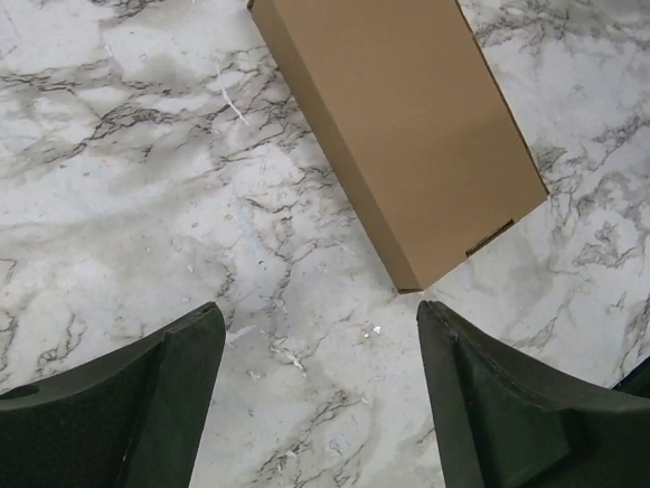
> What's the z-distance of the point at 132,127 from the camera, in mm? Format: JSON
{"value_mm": 240}
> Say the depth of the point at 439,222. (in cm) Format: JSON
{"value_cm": 27.1}
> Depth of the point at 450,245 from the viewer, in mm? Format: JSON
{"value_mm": 272}
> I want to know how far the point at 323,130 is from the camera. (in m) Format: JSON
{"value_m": 0.267}
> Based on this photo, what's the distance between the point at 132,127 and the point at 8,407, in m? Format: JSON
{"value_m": 0.205}
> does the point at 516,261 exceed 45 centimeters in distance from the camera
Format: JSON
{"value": false}
